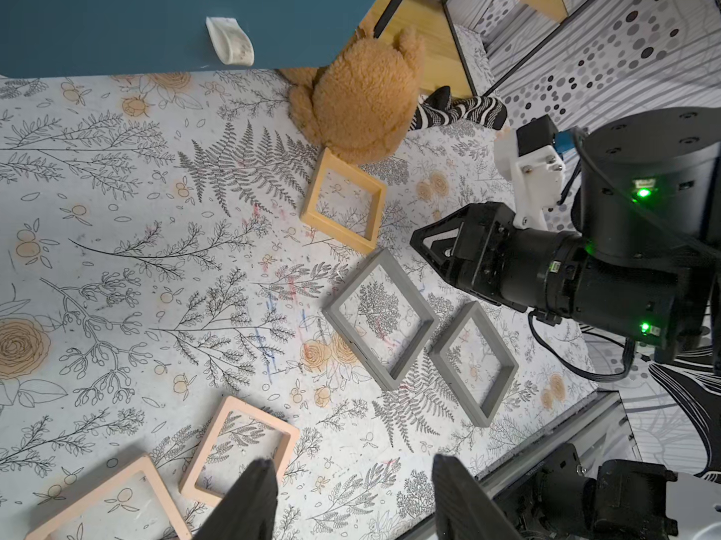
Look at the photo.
**How far does the camera sit from the pinkish box located at <239, 452>?
A. 27.2 centimetres
B. 41.2 centimetres**
A

**Looking at this photo, what's the depth of pixel <95, 193>?
A. 56.3 centimetres
B. 26.7 centimetres**
B

**I need to know which of pixel <609, 20> and pixel <399, 68> is farther from the camera.
A. pixel <609, 20>
B. pixel <399, 68>**
A

